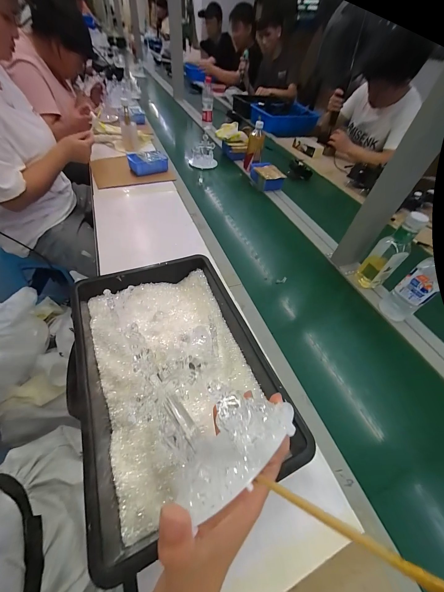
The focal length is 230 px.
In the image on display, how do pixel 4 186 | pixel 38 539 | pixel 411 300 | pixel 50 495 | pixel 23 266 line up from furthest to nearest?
pixel 23 266 > pixel 4 186 > pixel 411 300 > pixel 50 495 > pixel 38 539

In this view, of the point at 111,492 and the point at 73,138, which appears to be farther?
the point at 73,138

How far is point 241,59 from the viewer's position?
182.7 centimetres

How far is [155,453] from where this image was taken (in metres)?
0.324

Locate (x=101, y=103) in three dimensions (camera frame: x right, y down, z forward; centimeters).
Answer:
(-68.3, -109.0, 129.1)

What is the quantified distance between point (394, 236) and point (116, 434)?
0.713 metres

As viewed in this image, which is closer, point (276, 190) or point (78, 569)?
point (78, 569)

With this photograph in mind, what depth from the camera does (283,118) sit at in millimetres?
1497

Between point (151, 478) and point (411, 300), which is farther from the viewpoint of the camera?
point (411, 300)

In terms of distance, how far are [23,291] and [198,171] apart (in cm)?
87.6

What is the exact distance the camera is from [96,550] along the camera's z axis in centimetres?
22.7

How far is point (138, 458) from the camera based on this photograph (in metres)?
0.323

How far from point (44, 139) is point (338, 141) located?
1370 mm

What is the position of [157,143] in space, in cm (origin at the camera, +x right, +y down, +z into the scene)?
(-34.3, -80.8, 121.5)

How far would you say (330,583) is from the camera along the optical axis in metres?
0.287

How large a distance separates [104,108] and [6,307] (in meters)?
1.263

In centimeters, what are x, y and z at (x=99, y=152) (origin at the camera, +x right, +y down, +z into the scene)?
(-61.2, -71.9, 114.1)

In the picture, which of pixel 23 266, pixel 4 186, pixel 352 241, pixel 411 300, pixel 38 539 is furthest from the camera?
pixel 23 266

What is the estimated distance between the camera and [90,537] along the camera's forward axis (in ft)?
0.756

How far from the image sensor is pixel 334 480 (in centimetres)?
34.2

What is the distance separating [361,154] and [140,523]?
1691mm

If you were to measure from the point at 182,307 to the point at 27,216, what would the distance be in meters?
0.792

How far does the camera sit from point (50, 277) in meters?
1.414
